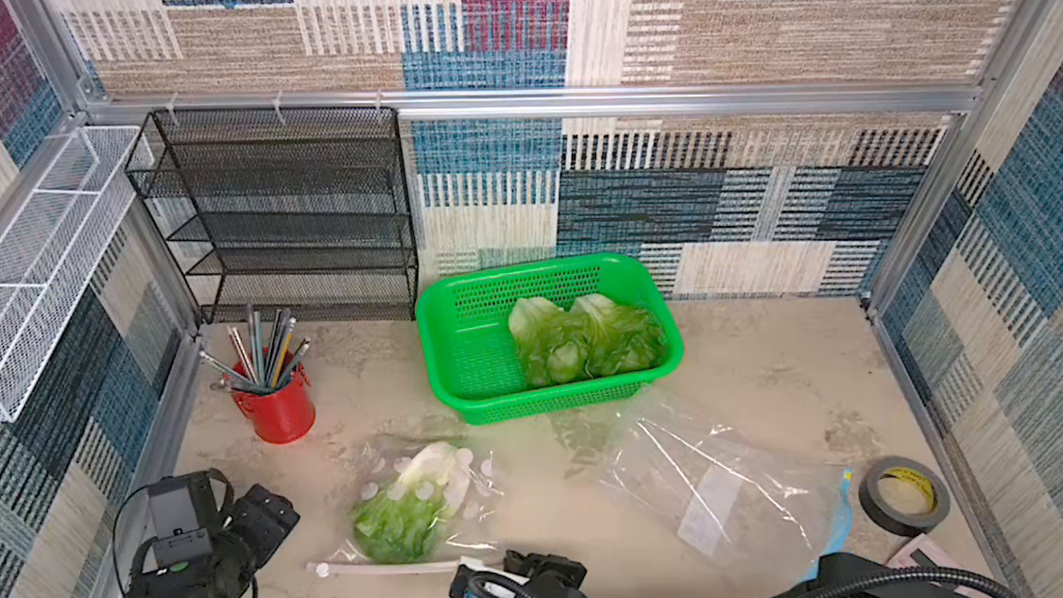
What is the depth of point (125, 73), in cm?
92.7
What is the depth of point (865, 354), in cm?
116.7
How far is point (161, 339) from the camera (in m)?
1.185
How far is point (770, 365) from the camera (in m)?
1.144
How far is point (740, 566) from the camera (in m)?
0.916
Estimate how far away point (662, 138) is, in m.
1.028
